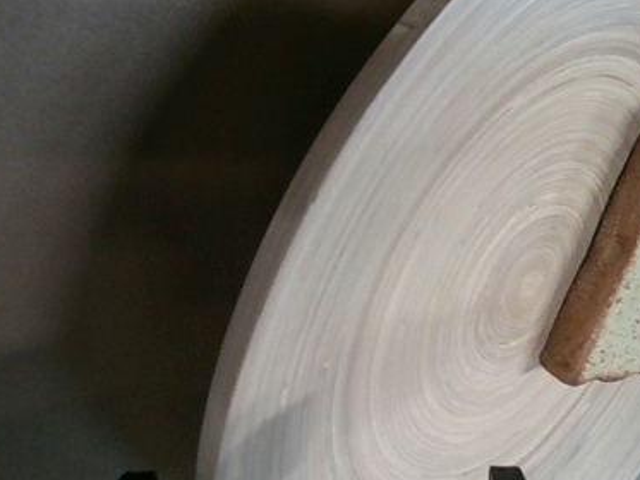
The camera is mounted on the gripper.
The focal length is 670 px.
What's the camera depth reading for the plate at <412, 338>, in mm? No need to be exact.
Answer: 208
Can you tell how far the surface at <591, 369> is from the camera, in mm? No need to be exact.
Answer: 261
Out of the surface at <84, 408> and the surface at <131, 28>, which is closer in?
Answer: surface at <131, 28>
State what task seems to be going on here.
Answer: The gripper may be about to pick up the bread-like piece or may have just put it down, but the photo alone doesn't show which.
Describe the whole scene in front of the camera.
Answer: A large, round, pale surface with concentric rings fills much of the view, and a piece of what looks like bread with a brown crust sits on it at the right edge. The area to the left is dark and greyish, with a deep shadow beside the round surface. Two small black tips show at the bottom edge, likely part of the gripper.
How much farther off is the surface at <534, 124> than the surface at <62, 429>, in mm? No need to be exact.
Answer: 40
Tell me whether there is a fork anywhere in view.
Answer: No, there is no fork in view.
